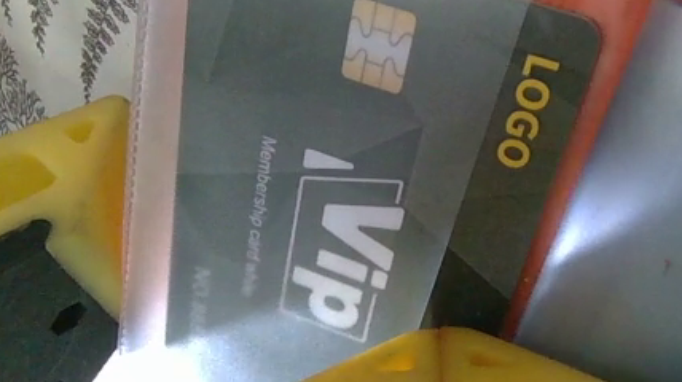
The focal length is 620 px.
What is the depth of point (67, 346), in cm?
10.2
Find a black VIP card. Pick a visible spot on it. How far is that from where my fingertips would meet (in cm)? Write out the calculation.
Where the fingertips would meet: pixel (441, 360), depth ≈ 9.3 cm
Black VIP card: pixel (367, 93), depth ≈ 8.2 cm
Ahead = object depth − fingertip depth = 8.2 − 9.3 = -1.1 cm
Right of the fingertips ≈ -1.0 cm
Down from the fingertips ≈ -4.0 cm
Total distance = √(ahead² + right² + down²) = √((-1.1)² + (-1.0)² + (-4.0)²) = 4.3 cm
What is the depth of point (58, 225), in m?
0.092
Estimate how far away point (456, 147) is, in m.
0.081
